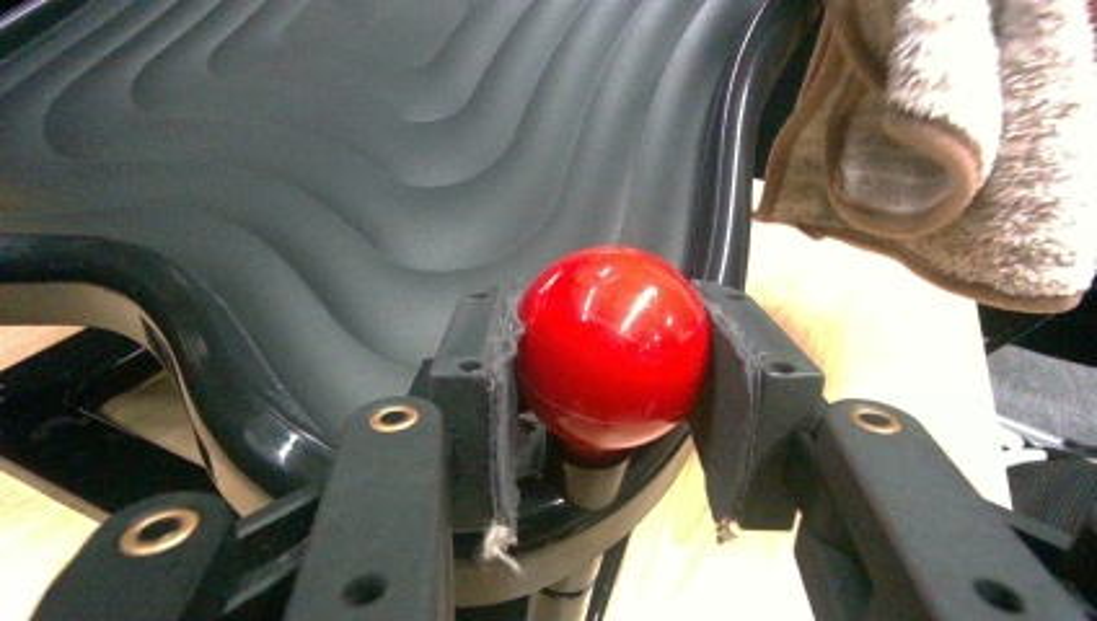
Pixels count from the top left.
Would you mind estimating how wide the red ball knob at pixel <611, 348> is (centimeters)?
3.1 cm

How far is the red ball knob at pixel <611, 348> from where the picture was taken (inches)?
3.4 in

